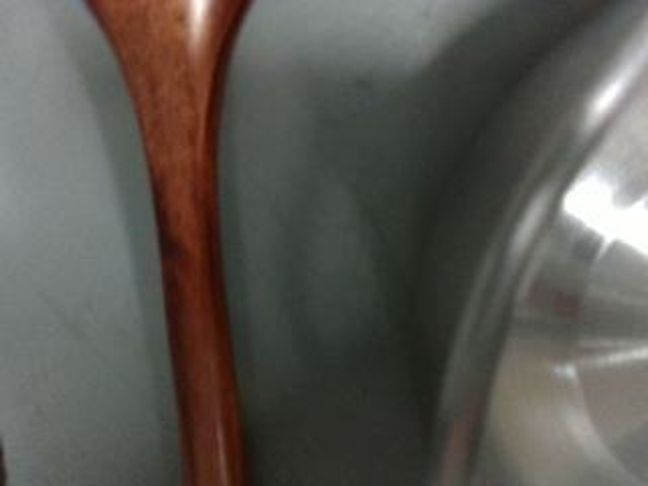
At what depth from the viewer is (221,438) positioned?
9.4cm

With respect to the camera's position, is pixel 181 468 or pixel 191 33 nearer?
pixel 191 33

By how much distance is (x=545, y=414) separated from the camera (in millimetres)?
98

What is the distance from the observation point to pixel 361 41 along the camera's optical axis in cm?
9.2

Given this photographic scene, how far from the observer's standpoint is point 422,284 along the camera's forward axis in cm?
9.8

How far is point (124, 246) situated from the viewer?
9.7 cm

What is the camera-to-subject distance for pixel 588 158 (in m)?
0.090

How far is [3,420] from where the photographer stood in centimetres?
10.2

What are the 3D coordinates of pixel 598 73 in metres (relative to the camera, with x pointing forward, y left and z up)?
(0.089, -0.038, 0.024)

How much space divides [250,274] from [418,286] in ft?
0.087

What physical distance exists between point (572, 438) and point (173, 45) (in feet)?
0.274

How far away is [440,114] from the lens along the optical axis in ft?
0.307

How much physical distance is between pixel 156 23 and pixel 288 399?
60mm

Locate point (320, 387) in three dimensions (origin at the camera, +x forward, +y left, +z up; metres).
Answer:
(0.101, 0.002, -0.024)

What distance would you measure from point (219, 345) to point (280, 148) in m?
0.031

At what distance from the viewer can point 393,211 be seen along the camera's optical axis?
0.096 metres

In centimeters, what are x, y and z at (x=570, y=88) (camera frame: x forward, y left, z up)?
(9.0, -3.4, 2.2)

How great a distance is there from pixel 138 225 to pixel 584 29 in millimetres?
73

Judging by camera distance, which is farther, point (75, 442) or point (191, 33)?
point (75, 442)
